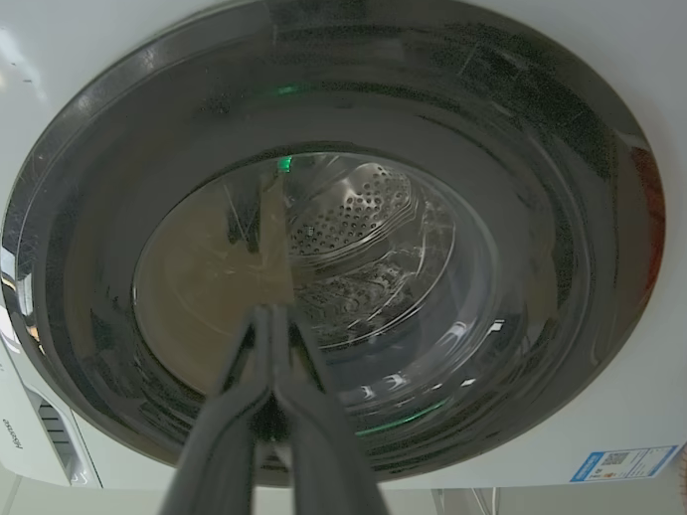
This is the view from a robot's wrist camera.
1. Report the depth value at the spot at (457, 336).
457mm
2. How much distance separates the camera from the spot at (214, 32)?
277mm
3. Compare the spot at (681, 428) with the spot at (267, 143): which one is closer to the camera?
The spot at (267, 143)
4. how far the spot at (87, 268) from the spot at (441, 381)
332mm
5. the spot at (441, 381) vs the spot at (87, 268), which is further away
The spot at (441, 381)
6. Estimate the distance between the camera and the spot at (577, 378).
457mm
7. Measure the spot at (681, 428) to the spot at (577, 378), straight line.
245mm
